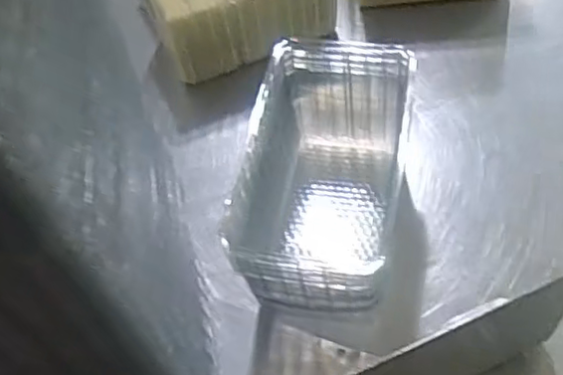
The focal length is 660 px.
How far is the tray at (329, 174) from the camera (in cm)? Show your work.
Edges: (341, 40), (289, 308)
Real size ~ 23.0 cm
Size in pixels = sqrt((341 - 289)**2 + (308 - 40)**2) = 273 px
Depth = focal length * real size / size in pixels = 660 * 23.0 / 273 = 55.6 cm
